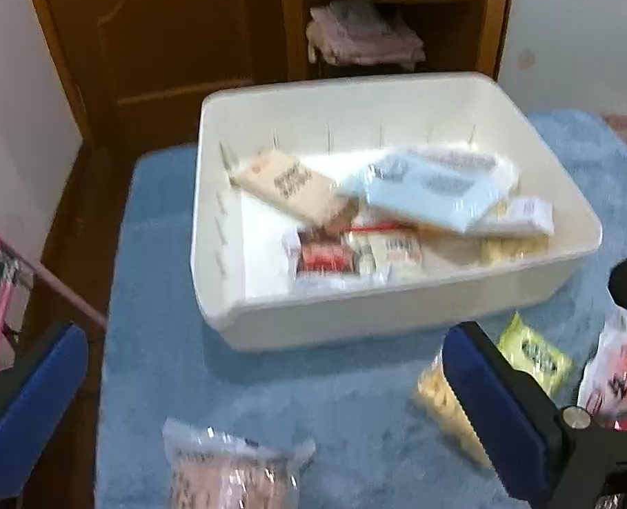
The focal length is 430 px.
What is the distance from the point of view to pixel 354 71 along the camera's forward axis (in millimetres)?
1097

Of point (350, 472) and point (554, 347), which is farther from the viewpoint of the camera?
point (554, 347)

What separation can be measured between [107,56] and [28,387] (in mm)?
1548

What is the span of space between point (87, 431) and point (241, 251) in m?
0.835

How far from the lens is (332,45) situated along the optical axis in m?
1.060

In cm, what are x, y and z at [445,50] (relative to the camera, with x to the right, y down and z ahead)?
(35.5, -51.0, 96.8)

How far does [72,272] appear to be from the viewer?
46.04 inches

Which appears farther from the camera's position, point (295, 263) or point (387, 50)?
point (387, 50)

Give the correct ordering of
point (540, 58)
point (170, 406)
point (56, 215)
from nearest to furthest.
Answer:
point (170, 406)
point (540, 58)
point (56, 215)

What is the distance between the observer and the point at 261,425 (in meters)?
0.285

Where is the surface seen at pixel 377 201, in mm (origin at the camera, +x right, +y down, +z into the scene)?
(57, -47, 373)

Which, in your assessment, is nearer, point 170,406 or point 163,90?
point 170,406

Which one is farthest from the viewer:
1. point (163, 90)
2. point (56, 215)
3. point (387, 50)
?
point (163, 90)

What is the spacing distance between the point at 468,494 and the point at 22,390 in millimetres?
284

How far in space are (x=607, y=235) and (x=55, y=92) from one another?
159.4 centimetres

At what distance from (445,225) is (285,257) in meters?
0.145

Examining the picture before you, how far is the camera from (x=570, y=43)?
2.749ft

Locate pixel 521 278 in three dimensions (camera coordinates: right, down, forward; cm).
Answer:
(15.3, 2.1, 28.6)

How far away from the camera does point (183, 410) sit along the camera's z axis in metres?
0.291

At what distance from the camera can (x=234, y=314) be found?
263 millimetres

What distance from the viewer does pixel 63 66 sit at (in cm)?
122.8

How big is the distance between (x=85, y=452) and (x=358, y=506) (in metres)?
0.900

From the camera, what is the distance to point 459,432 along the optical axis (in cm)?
26.0
